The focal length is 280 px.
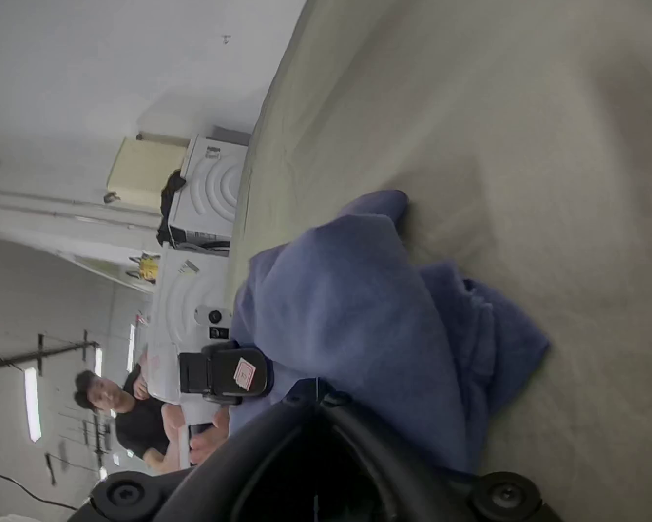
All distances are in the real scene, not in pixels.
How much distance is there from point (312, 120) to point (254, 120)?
1362 mm

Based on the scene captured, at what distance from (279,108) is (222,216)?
0.862 meters

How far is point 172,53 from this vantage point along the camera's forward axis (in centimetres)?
89.4

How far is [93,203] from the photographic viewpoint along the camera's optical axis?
5.713ft

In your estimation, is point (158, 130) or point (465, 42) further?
point (158, 130)

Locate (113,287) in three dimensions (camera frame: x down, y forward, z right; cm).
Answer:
(34.4, 292.2, -278.6)

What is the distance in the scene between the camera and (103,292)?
2.850 metres

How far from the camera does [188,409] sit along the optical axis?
0.235m

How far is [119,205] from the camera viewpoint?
1842 millimetres

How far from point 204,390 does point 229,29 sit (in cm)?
124.4

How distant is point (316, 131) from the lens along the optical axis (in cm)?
24.4

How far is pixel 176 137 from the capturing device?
5.007 ft

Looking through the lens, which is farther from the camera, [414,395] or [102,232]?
[102,232]

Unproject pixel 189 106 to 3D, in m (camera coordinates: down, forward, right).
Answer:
(-0.857, 1.255, -0.743)

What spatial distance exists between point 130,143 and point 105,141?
1.287 feet

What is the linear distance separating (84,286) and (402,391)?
416.9 centimetres

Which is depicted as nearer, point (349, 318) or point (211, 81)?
point (349, 318)

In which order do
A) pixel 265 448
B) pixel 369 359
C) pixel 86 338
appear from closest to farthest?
pixel 265 448 → pixel 369 359 → pixel 86 338

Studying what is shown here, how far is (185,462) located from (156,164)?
1.678 meters

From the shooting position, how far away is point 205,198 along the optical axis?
1.294 metres

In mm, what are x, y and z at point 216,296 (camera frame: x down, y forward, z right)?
(164, 1227, -513)

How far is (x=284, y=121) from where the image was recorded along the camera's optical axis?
45.6 cm

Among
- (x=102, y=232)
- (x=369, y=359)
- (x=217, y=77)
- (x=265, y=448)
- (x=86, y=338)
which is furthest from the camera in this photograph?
(x=86, y=338)
